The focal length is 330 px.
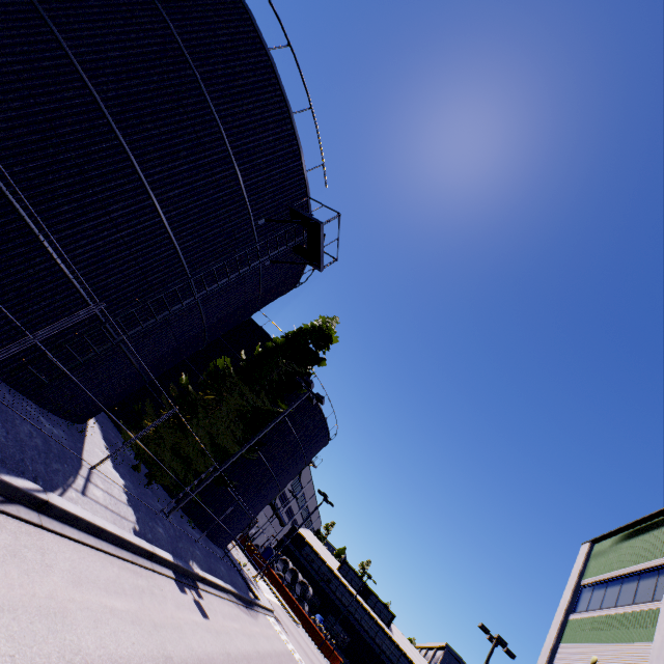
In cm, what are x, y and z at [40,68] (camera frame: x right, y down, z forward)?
(-729, -659, 831)

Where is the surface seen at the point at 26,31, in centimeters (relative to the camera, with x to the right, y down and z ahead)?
(-753, -740, 818)

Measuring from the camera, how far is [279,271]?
1619 centimetres

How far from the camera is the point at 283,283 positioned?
17688mm

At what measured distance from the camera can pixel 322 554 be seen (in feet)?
186

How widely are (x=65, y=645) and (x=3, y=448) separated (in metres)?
4.49

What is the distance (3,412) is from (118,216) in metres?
5.89

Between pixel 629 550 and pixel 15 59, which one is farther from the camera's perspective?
pixel 629 550

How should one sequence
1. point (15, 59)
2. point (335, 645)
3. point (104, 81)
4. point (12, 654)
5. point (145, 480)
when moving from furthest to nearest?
point (335, 645), point (145, 480), point (104, 81), point (15, 59), point (12, 654)

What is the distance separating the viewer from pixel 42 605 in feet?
16.1

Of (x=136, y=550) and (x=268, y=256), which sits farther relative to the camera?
(x=268, y=256)

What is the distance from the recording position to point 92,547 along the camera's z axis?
7.54 meters

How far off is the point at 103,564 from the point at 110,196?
944 centimetres

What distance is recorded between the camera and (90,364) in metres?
11.3

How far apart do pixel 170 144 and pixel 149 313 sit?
5.58 metres

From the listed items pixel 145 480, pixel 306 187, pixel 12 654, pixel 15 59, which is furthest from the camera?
pixel 145 480

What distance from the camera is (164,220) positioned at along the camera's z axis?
35.0ft

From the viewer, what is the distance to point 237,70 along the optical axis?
36.7ft

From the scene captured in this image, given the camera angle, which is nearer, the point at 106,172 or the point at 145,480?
the point at 106,172

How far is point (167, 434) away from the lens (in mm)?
18734

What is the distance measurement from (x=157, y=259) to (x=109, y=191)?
7.53ft

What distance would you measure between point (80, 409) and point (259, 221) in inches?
392

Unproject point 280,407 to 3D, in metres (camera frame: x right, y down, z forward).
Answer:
(-3.75, 5.49, 24.25)
